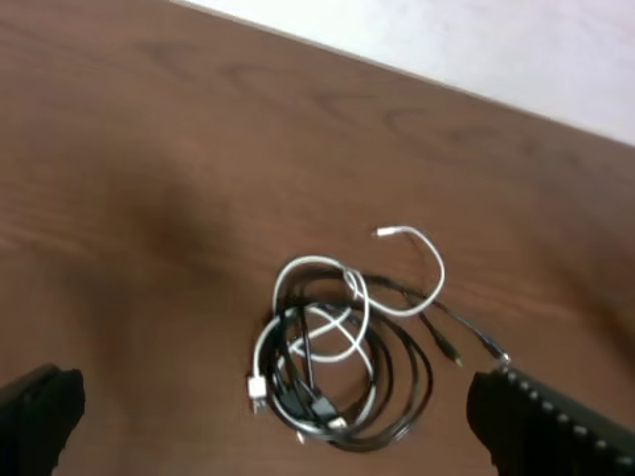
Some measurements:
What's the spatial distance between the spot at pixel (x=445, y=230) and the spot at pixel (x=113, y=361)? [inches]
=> 14.7 in
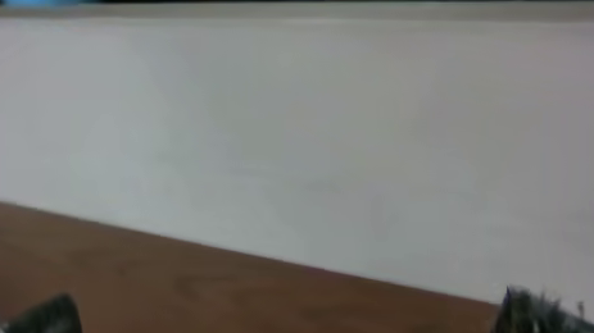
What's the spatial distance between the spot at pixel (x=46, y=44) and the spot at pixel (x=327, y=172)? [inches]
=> 19.5 in
